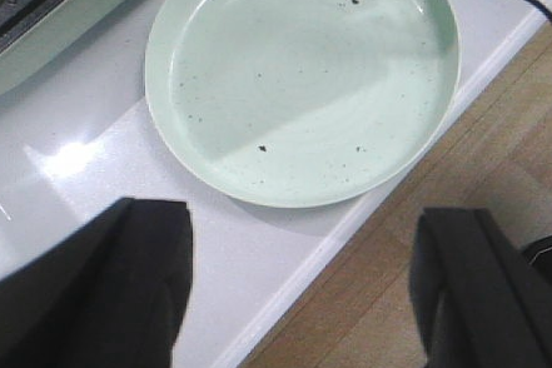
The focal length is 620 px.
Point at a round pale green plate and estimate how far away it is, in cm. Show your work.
Location: (301, 69)
Opposite edges: (145, 63), (458, 63)
Size in pixels = 458 - 145 = 313 px
True size ~ 18.4 cm
Depth = focal length * true size / size in pixels = 620 * 18.4 / 313 = 36.4 cm
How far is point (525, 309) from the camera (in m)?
0.085
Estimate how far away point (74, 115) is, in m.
0.385
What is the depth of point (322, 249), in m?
0.339
